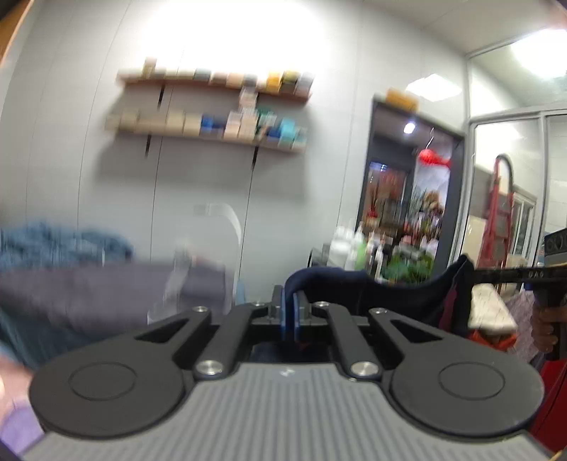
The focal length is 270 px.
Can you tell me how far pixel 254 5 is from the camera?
1.454m

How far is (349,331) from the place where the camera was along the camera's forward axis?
0.258ft

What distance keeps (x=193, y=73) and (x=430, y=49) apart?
2171 millimetres

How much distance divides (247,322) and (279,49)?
195.3cm

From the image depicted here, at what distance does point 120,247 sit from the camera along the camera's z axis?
1340 mm

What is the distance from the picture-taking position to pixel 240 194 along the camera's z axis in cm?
161.2

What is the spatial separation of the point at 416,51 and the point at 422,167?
118.3cm

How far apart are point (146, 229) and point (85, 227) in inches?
19.27

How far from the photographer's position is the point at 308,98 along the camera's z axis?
157.8 centimetres

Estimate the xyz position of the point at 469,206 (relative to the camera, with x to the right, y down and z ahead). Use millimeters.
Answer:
(1852, -222, 2251)

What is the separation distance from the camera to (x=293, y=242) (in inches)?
67.29

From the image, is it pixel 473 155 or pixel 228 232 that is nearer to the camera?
pixel 228 232

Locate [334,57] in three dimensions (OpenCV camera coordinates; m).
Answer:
(0.331, -1.264, 1.638)

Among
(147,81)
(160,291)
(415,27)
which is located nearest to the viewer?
(160,291)

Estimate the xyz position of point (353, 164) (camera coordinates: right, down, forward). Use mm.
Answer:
(448, -441, 1767)

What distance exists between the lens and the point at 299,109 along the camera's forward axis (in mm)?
1631

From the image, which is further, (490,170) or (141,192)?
(490,170)

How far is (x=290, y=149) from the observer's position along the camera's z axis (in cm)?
158.7

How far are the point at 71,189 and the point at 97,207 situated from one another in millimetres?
282

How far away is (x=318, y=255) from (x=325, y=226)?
226mm

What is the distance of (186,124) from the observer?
4.645 feet

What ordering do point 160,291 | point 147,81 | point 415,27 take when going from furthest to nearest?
point 415,27, point 147,81, point 160,291
